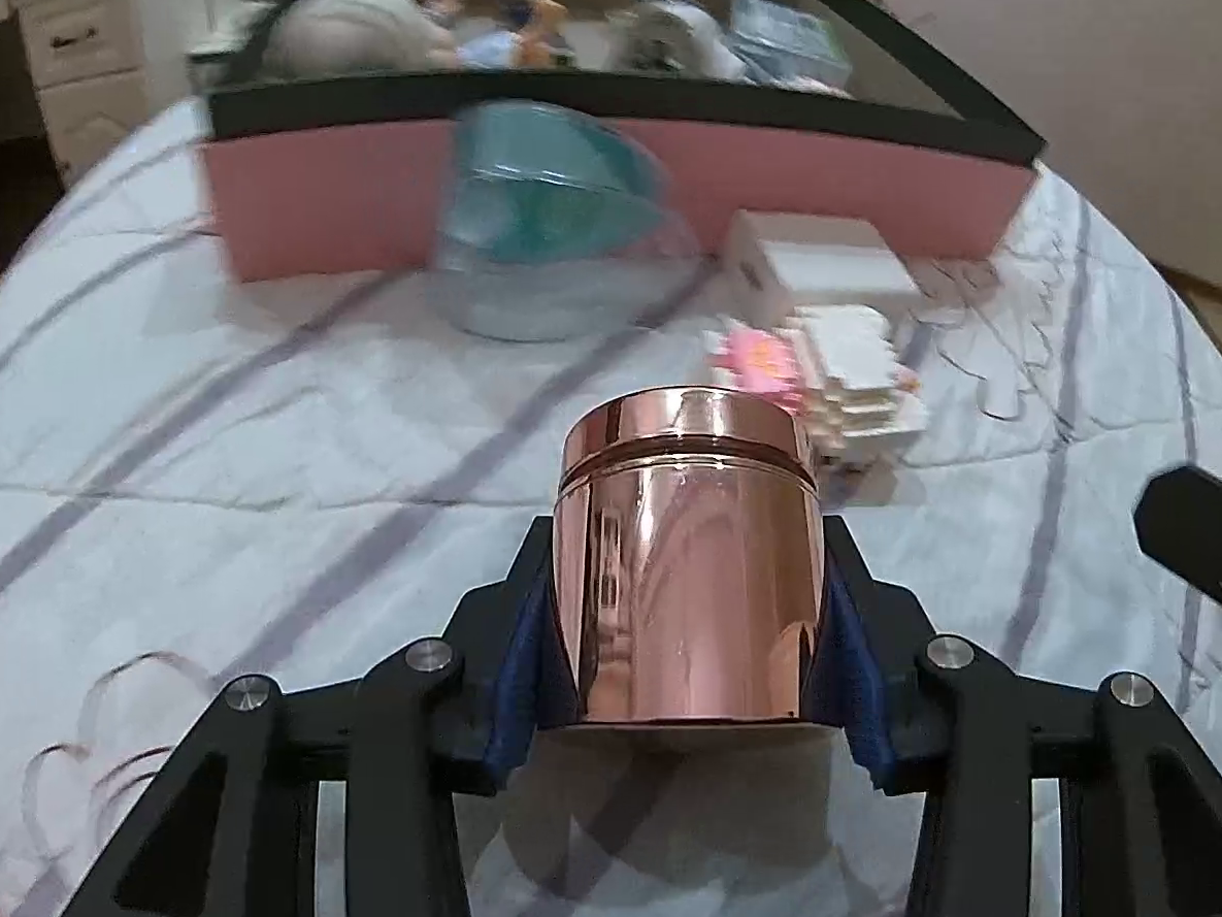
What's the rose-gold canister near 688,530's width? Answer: 0.041 m
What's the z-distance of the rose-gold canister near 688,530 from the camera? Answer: 0.087 m
